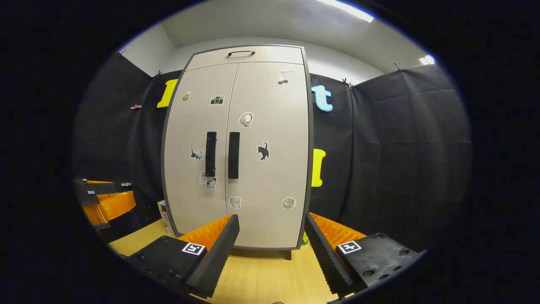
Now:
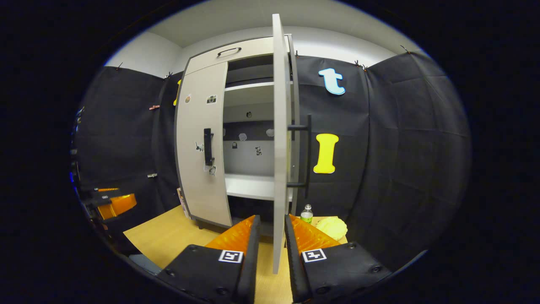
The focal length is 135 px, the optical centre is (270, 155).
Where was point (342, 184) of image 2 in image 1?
[328, 197]
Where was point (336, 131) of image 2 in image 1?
[324, 146]
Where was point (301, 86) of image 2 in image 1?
hidden
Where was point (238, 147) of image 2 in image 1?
hidden
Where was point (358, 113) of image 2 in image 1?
[343, 131]
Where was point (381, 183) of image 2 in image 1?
[364, 193]
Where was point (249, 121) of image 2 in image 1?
hidden
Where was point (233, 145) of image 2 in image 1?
hidden
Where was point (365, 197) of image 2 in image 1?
[350, 207]
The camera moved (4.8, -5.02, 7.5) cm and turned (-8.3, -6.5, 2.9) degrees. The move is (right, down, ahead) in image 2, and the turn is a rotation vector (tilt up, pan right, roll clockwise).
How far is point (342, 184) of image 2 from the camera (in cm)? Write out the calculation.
In image 1: (328, 197)
Lens distortion: too large to triangulate
Depth ≈ 87.9 cm
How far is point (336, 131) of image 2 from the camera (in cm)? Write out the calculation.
In image 1: (324, 146)
Lens distortion: too large to triangulate
Depth ≈ 83.7 cm
